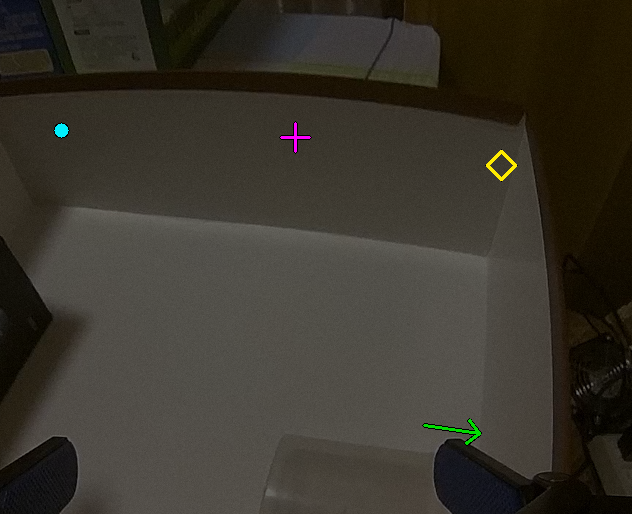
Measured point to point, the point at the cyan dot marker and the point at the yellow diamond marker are 267 mm apart.
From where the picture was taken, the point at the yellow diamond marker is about 281 mm away.
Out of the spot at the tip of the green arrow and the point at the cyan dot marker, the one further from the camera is the point at the cyan dot marker.
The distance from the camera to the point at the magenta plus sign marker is 297 mm.
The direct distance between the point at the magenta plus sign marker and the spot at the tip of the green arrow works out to 185 mm.
